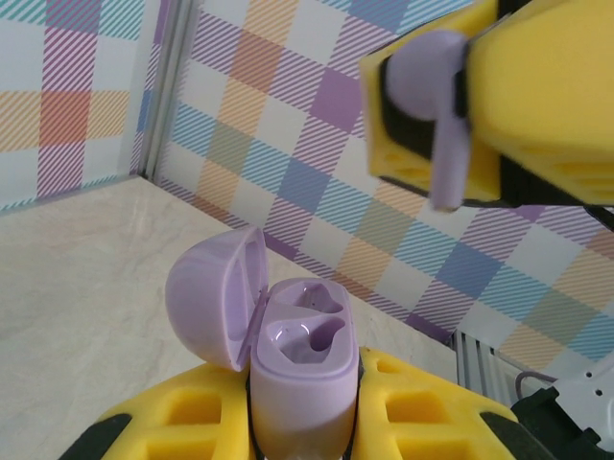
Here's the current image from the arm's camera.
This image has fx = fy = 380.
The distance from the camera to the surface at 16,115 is 0.52 m.
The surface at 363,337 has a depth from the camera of 0.61 m.
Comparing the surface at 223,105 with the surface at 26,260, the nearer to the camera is the surface at 26,260.
